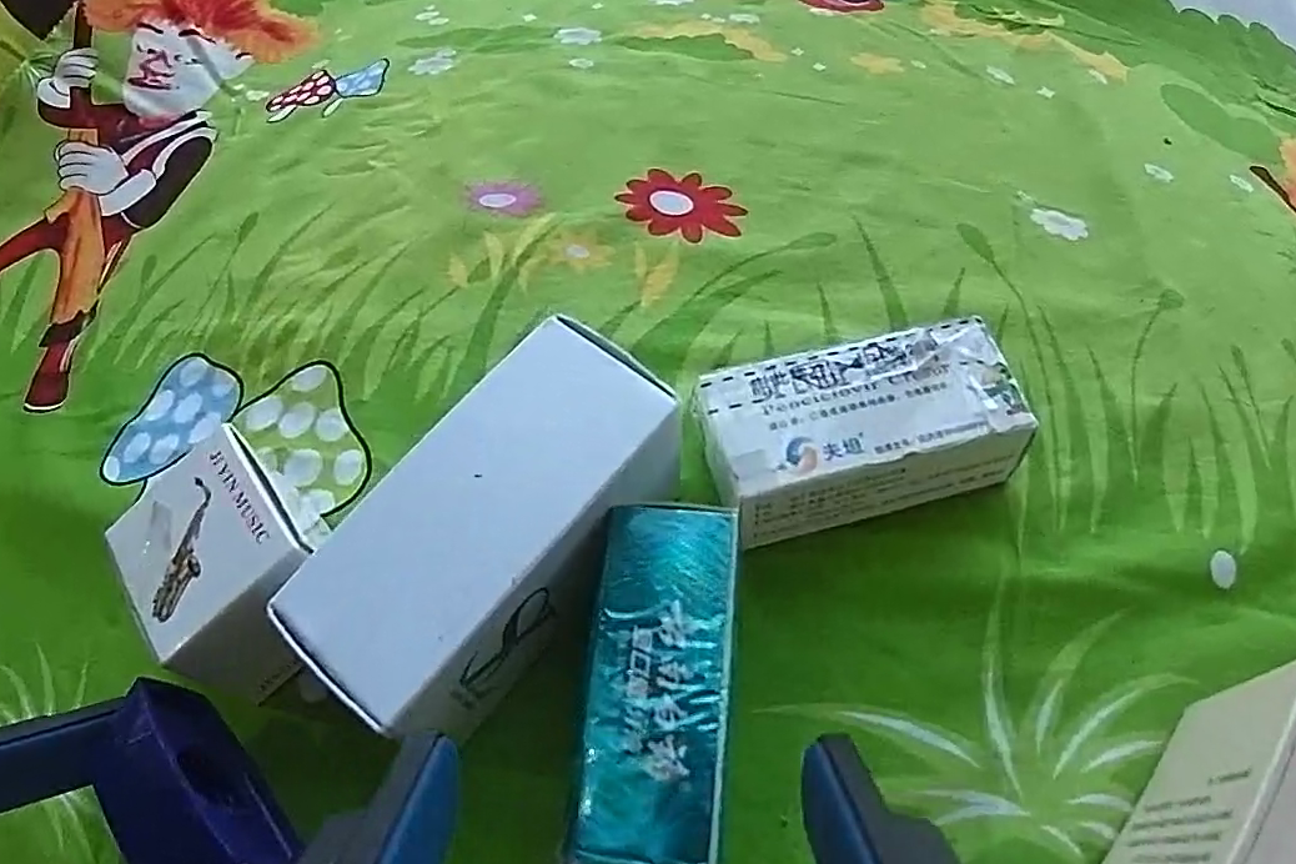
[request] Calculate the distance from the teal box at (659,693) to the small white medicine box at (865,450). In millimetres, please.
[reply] Approximately 67 mm.
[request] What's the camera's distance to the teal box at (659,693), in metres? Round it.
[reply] Depth: 0.13 m.
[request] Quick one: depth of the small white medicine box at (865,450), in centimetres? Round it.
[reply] Looks like 15 cm.
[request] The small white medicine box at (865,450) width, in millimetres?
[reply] It measures about 40 mm.
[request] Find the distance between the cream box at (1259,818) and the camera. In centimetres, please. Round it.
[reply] About 9 cm.
